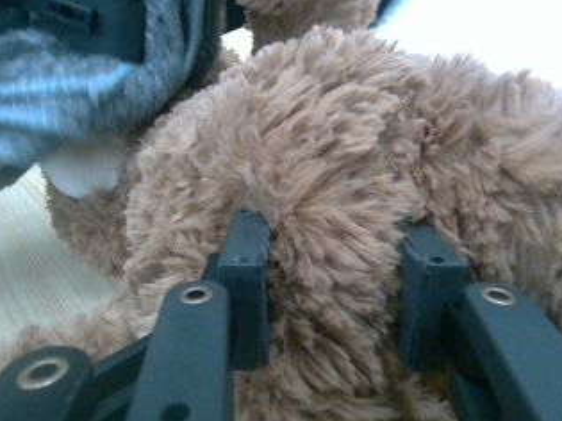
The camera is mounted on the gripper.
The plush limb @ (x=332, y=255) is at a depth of 80mm.
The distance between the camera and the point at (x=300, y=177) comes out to 85mm.
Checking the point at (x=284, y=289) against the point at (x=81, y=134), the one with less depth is the point at (x=284, y=289).
